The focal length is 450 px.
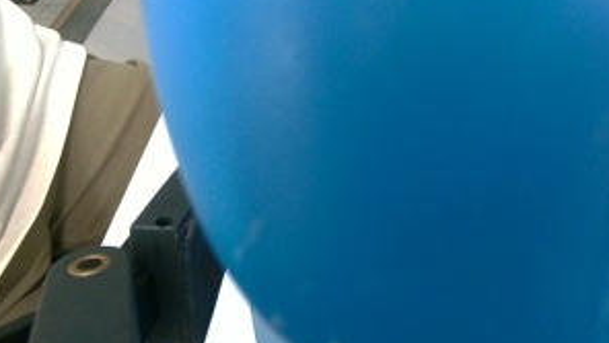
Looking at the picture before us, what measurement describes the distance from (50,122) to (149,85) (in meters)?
0.09

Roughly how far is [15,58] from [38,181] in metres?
0.10

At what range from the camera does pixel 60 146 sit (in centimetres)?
31.2

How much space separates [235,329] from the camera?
17.2 centimetres

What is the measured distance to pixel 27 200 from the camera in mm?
288

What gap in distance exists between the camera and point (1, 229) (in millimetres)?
271

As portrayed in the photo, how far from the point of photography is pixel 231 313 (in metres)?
0.18

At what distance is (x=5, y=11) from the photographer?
0.33 metres

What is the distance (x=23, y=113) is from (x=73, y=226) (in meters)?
0.10

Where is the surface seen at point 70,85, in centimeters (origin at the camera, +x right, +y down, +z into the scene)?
(-17.7, -6.6, 33.9)

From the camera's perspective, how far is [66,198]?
1.100 ft

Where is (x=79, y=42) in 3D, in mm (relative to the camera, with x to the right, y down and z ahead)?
(-632, -365, 1247)

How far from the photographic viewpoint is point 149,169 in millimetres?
217

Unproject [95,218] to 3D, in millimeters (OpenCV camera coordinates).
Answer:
(-163, 37, 353)

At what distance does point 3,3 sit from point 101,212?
0.17 metres

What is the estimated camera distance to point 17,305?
0.914 ft
